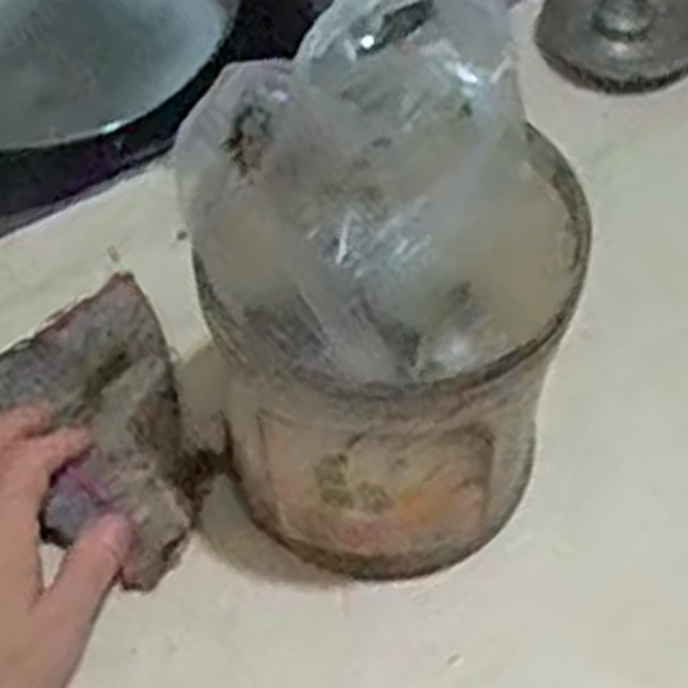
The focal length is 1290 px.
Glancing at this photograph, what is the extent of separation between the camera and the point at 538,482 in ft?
1.785

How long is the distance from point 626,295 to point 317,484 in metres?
0.201

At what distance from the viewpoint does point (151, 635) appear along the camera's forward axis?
0.507 m

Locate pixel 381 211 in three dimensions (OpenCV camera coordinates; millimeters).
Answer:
(12, -42, 411)

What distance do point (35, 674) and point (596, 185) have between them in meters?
0.343

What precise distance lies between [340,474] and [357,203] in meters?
0.099

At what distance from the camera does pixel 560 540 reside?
0.533m

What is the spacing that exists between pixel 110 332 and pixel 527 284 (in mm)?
207

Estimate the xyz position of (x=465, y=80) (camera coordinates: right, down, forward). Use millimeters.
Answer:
(36, -78, 385)

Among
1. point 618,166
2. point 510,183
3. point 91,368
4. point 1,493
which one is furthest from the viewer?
point 618,166

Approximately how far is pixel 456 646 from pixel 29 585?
16.8 cm

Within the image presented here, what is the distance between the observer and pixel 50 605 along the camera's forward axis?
1.607ft

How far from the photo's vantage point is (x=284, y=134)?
41.3 centimetres

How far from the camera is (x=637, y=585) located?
1.710 ft

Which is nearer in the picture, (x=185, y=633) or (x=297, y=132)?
(x=297, y=132)

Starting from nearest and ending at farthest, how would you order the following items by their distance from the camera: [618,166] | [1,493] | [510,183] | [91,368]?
1. [510,183]
2. [1,493]
3. [91,368]
4. [618,166]

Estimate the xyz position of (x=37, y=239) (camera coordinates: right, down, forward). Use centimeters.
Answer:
(-14.9, -5.1, 62.1)

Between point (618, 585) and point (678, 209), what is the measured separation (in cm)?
20.2

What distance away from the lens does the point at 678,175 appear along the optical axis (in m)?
0.645

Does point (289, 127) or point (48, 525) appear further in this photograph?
point (48, 525)

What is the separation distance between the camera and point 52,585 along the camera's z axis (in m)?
0.489

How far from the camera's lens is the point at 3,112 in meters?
1.118

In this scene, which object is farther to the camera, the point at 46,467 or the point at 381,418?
the point at 46,467
